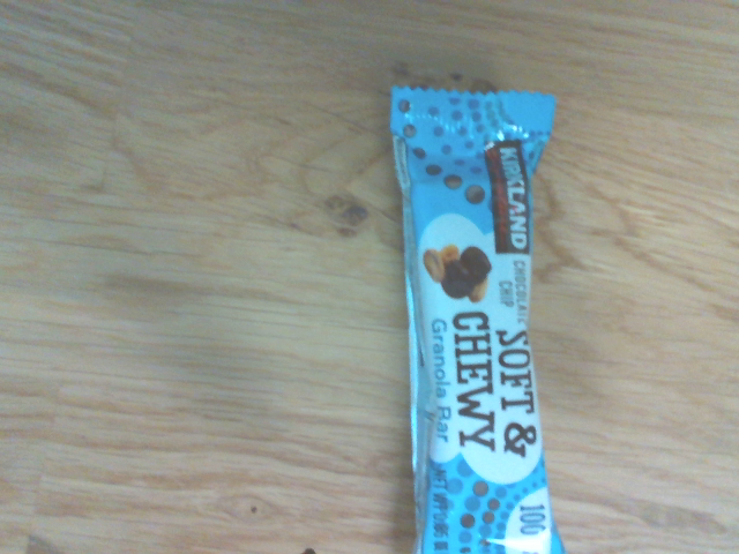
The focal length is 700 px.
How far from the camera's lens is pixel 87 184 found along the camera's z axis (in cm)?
18.9

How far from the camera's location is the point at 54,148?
0.19m

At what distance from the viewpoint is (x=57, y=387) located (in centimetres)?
18.6

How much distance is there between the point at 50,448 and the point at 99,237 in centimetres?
5.7

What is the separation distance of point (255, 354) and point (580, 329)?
8.8 cm

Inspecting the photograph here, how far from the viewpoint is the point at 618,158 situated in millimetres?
195

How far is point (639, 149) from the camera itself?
19.6 centimetres

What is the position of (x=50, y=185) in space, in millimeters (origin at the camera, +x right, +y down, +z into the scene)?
(-86, -23, 189)

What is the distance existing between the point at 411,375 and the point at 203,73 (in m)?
0.10

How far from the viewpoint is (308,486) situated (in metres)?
0.19

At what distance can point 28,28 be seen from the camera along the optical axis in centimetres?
19.1

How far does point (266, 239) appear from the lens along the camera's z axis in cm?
18.9

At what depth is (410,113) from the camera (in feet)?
0.59

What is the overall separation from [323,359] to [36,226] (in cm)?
8.4

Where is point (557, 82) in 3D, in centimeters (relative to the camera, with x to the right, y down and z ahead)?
(5.2, -5.2, 19.6)

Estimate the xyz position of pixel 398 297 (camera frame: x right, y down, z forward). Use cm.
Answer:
(0.8, 0.7, 18.9)

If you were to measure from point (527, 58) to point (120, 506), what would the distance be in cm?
16.3
